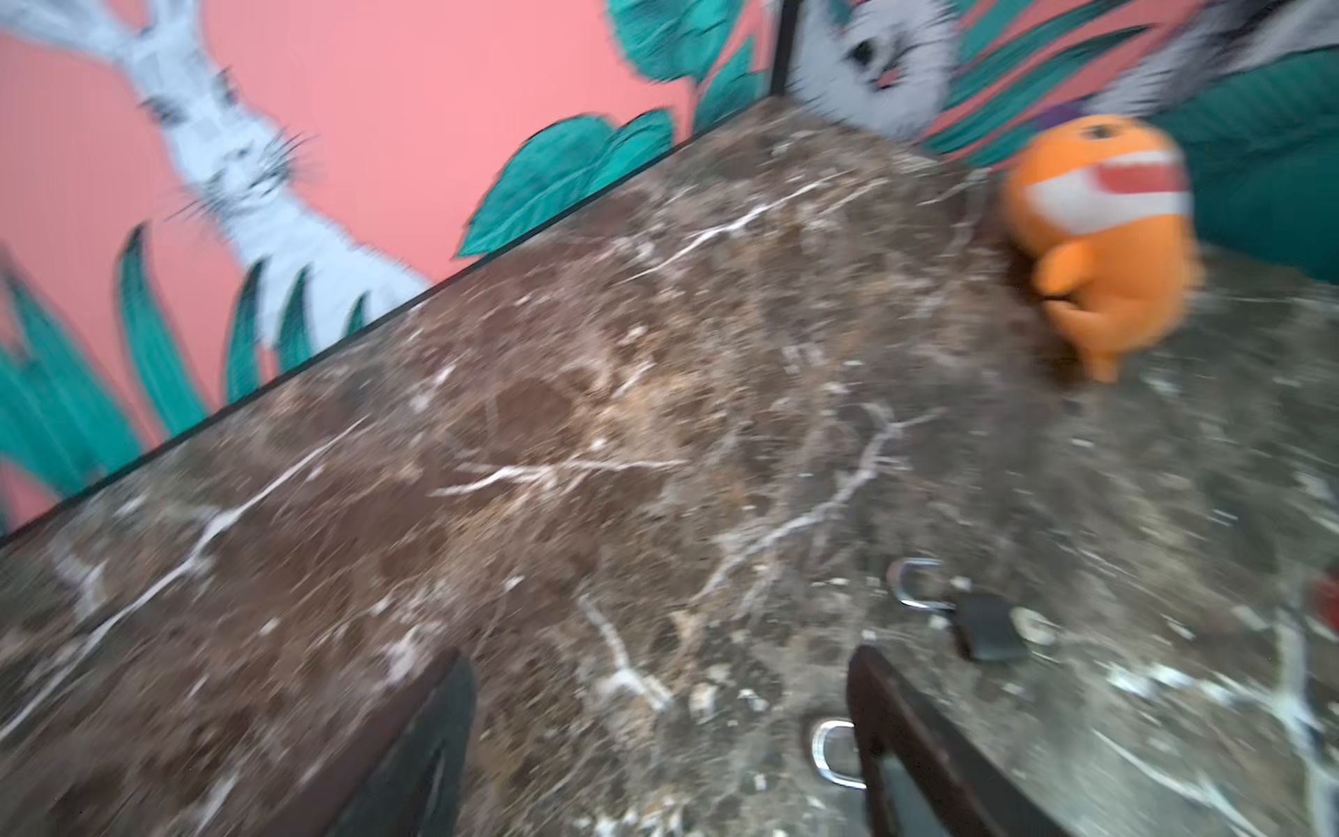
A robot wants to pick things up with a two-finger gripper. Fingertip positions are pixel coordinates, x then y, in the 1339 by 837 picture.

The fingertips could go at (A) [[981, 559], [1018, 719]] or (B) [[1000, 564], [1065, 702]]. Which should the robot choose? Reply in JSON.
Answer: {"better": "A", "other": "slips"}

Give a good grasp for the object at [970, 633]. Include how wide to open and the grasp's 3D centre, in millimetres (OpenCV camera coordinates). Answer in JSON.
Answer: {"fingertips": [[963, 565], [1010, 702]], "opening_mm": 66, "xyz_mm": [180, 115, 256]}

